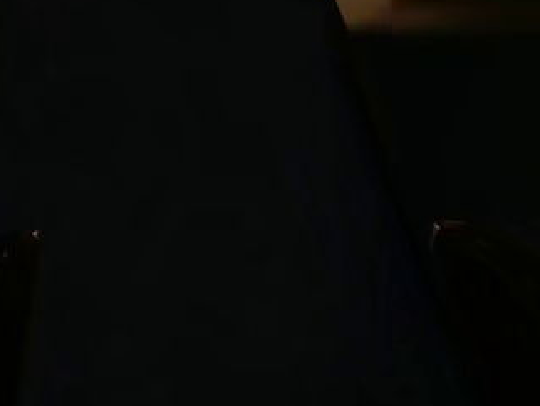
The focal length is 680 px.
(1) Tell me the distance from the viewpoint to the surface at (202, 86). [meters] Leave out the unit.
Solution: 0.643
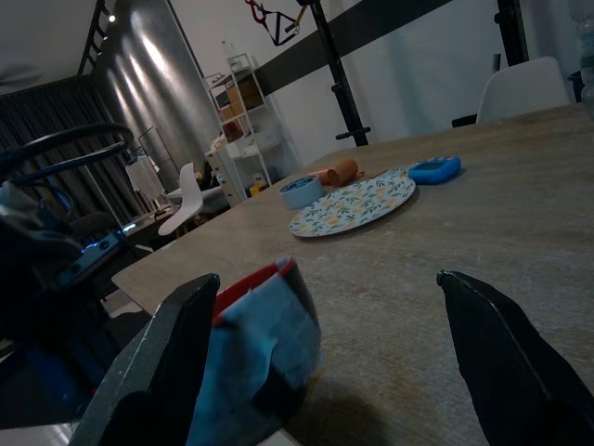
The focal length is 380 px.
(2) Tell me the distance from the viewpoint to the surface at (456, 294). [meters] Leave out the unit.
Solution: 0.101
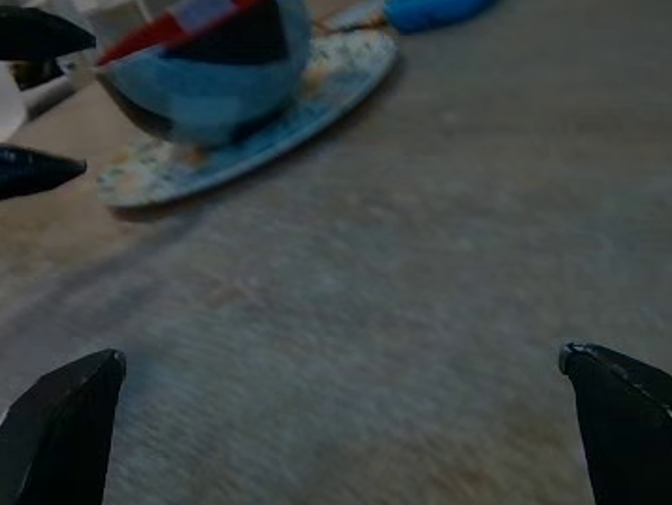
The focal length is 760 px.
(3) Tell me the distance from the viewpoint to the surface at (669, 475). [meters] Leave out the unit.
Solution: 0.083
